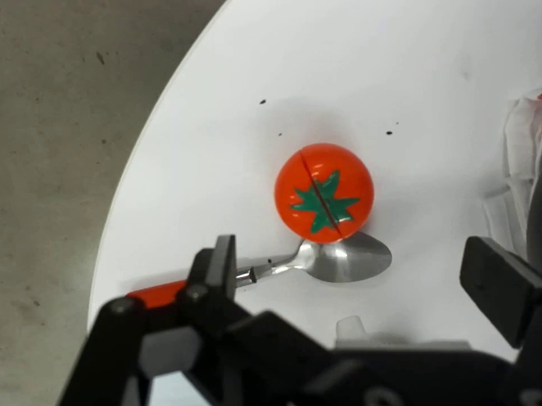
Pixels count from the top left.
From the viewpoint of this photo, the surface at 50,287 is 1212 mm away.
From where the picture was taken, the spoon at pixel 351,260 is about 264 mm away.
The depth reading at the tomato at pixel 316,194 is 225 mm.
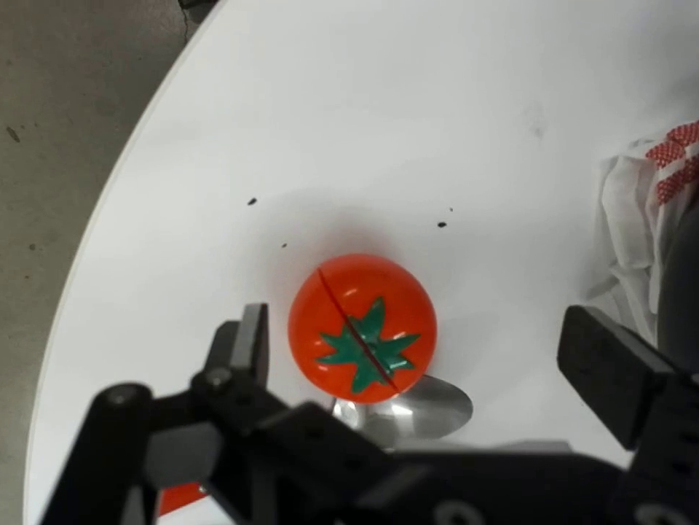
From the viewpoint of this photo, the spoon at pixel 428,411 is 229 mm away.
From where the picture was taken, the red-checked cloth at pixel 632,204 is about 229 mm away.
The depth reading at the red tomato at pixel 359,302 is 189 mm.
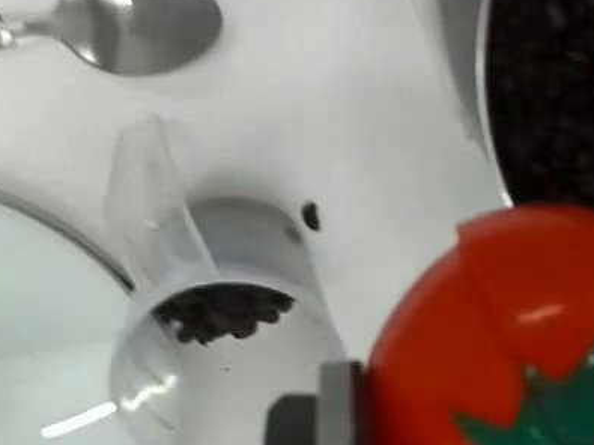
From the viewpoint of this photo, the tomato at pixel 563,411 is 140 mm away.
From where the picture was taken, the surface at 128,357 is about 396 mm away.
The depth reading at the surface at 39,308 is 453 mm.
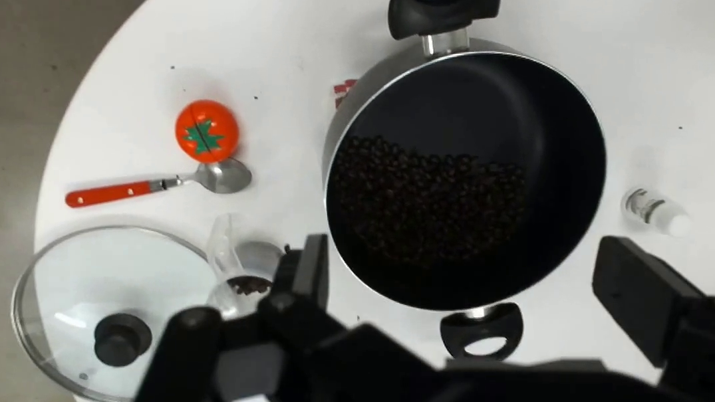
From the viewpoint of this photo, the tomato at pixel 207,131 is 444 mm away.
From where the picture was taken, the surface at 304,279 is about 128 mm away.
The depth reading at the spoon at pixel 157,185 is 503 mm.
